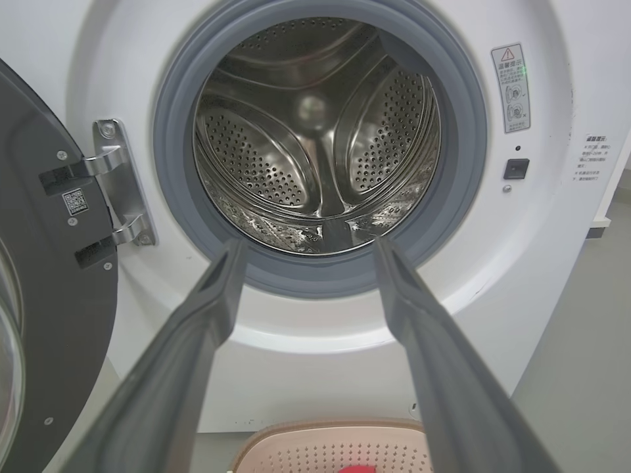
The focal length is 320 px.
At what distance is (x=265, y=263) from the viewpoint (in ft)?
1.372

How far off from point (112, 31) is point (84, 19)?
2.2 centimetres

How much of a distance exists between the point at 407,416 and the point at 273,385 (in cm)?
23.5

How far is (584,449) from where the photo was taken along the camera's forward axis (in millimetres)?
529

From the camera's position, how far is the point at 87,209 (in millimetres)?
288

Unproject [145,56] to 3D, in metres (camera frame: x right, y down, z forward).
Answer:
(-0.151, -0.160, 0.278)

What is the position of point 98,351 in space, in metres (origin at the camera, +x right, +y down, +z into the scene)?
(-0.222, 0.118, 0.329)

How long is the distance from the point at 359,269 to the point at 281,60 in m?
0.440

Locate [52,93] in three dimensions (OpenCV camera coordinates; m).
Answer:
(-0.232, -0.126, 0.273)

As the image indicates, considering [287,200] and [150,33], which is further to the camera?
[287,200]

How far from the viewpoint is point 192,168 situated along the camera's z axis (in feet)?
1.169

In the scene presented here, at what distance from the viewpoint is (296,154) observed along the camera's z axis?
0.705 m

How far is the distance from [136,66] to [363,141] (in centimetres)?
49.4

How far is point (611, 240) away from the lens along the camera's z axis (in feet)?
3.394

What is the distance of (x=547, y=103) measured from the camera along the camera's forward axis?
0.978 feet

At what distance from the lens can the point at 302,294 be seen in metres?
0.420

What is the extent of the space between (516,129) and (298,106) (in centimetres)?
44.2

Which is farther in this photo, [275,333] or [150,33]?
[275,333]

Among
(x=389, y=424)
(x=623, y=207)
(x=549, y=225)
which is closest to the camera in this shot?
(x=549, y=225)

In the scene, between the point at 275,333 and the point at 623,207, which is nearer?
the point at 275,333

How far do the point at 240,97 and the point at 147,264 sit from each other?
1.350 ft

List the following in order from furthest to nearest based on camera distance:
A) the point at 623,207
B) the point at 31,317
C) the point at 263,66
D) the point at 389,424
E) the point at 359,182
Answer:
1. the point at 623,207
2. the point at 359,182
3. the point at 263,66
4. the point at 389,424
5. the point at 31,317

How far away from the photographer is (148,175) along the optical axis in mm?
336
